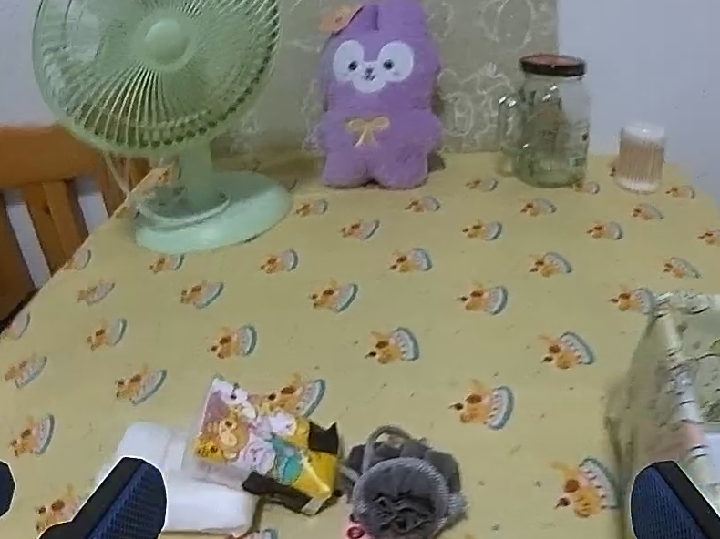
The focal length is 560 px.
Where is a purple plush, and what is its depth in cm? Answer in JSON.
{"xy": [379, 127], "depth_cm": 57.9}
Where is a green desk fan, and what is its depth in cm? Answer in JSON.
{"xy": [156, 29], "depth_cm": 36.4}
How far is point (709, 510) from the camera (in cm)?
8.4
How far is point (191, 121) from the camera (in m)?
0.439
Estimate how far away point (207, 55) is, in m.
0.404
